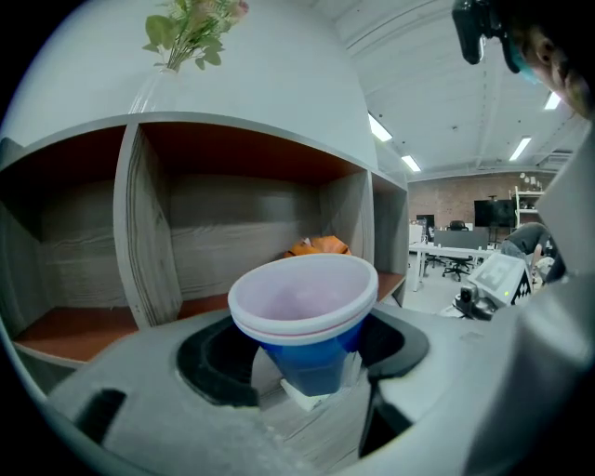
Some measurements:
how far away is the spot at <296, 184> from the camera in this shot
A rough figure will do. About 296 millimetres.
How far off is the spot at <414, 196> from whoever took this picture? A rough figure will do. About 3630 millimetres.
How far is the spot at <236, 143> from me, looking through this camera? A rough figure will do. About 129 millimetres.
Okay, how far behind the spot at <212, 132> does the spot at <240, 142> sit? A rough figure will do. About 27 millimetres.
